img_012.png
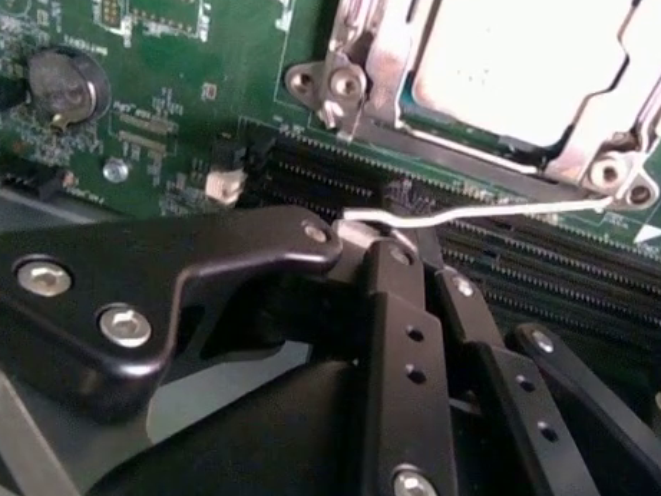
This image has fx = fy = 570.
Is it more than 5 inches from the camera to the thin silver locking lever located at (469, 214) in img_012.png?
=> Yes.
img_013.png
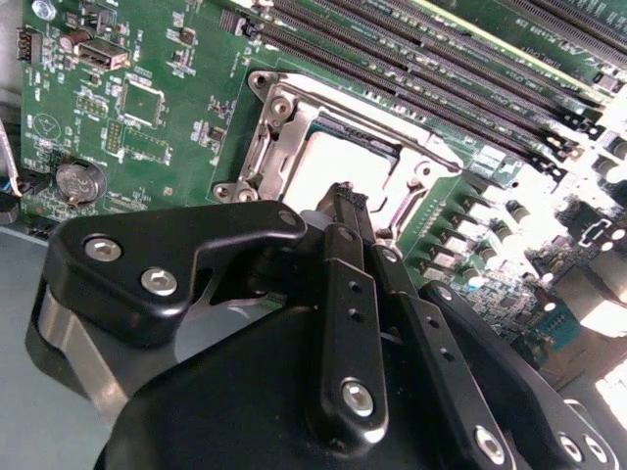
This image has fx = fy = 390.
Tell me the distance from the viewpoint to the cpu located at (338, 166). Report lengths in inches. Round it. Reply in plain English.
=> The camera is 7 inches from the cpu located at (338, 166).
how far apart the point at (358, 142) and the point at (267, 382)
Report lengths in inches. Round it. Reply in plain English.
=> Approximately 5 inches.
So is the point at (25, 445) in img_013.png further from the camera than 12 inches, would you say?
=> No.
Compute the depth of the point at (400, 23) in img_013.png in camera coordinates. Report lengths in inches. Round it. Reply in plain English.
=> Roughly 6 inches from the viewpoint.
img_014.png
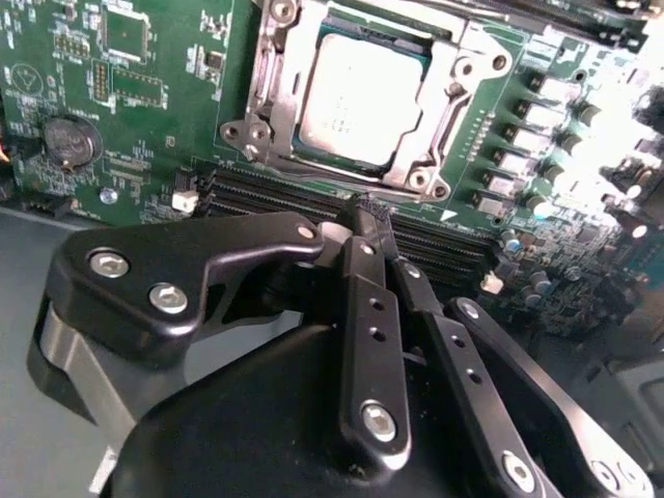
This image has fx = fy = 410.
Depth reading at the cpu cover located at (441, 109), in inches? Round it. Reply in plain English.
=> Its depth is about 6 inches.
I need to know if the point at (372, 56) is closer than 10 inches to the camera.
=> Yes.
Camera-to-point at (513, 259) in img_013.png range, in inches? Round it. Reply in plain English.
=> 8 inches from the camera.
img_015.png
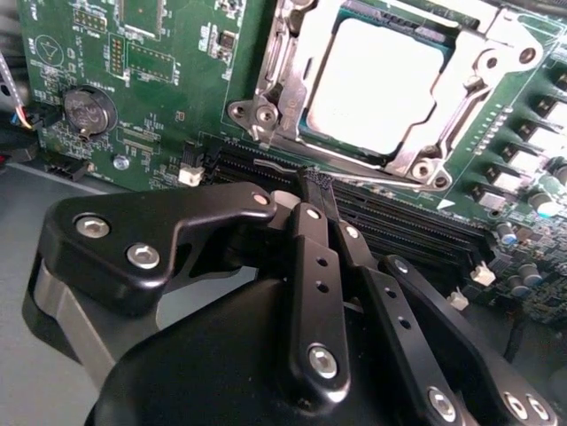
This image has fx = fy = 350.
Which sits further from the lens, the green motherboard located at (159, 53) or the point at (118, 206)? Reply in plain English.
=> The green motherboard located at (159, 53), I'd say.
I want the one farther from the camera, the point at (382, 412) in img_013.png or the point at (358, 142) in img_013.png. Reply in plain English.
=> My answer is the point at (358, 142) in img_013.png.
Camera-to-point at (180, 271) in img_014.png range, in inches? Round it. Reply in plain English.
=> 3 inches, roughly.
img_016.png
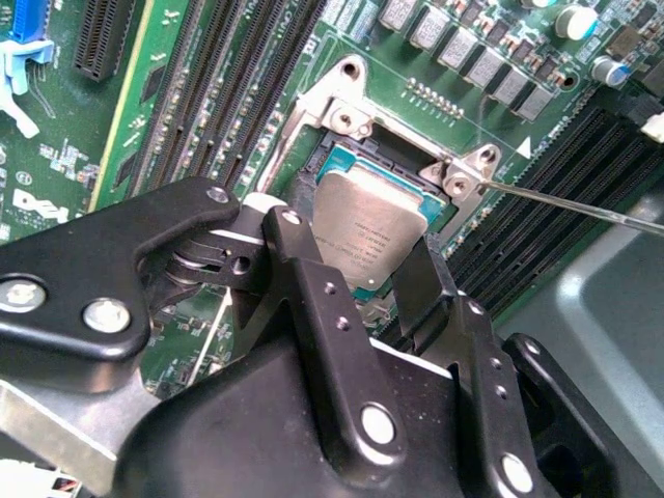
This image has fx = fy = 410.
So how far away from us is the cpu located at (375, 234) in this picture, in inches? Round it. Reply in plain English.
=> It's roughly 6 inches from the lens.
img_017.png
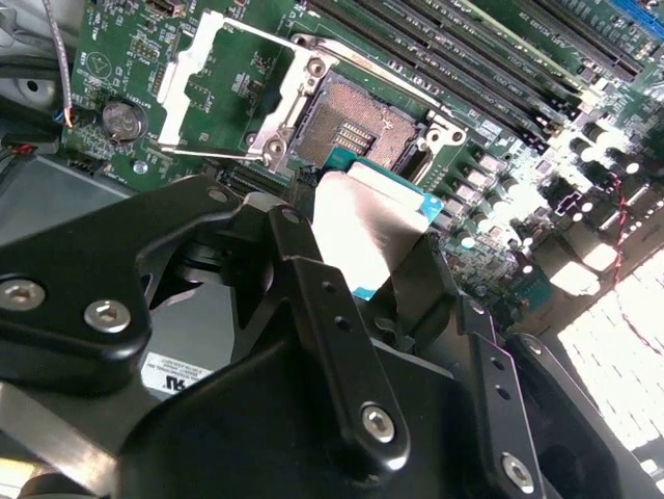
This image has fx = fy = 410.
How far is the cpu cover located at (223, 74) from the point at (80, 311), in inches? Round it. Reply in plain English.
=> About 7 inches apart.
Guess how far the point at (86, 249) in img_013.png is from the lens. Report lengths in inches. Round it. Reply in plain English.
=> The depth is 3 inches.
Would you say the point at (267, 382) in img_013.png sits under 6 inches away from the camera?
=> Yes.
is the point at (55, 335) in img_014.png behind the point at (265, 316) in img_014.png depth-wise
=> No.
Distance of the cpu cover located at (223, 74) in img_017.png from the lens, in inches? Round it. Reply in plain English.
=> The depth is 8 inches.
